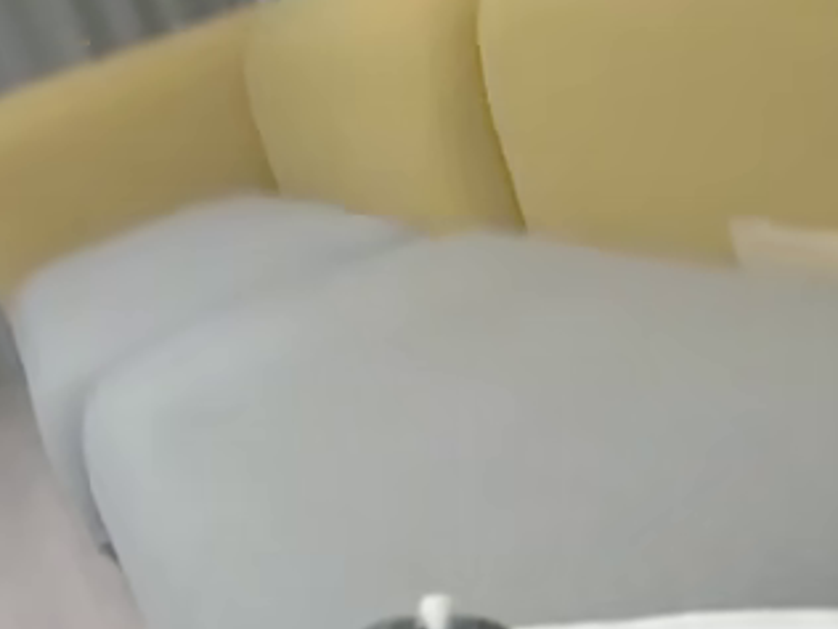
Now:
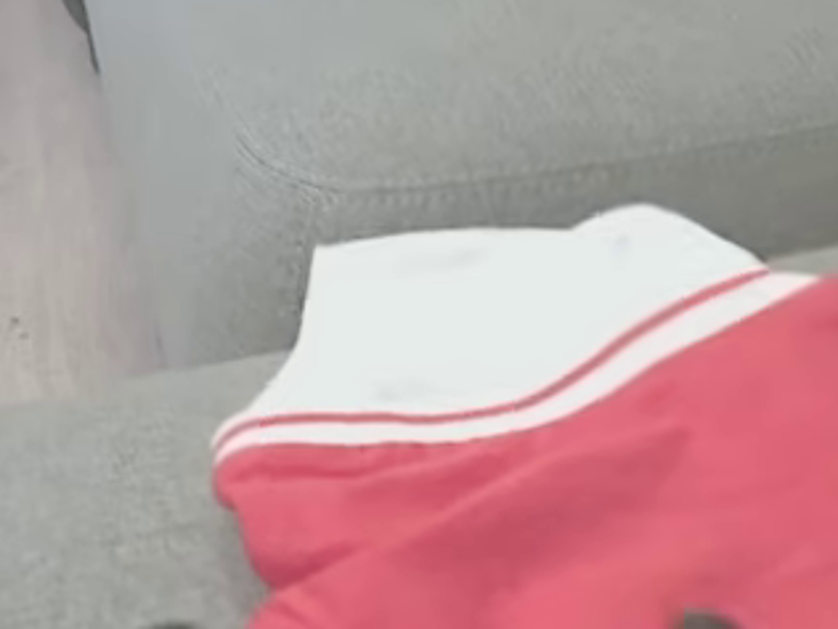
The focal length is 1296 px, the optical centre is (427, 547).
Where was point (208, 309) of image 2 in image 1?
out of view
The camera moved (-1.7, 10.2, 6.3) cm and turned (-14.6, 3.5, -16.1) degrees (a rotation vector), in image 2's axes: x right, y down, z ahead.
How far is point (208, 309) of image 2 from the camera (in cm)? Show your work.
Match in image 1: out of view, so can't triangulate
Depth ≈ 56.8 cm
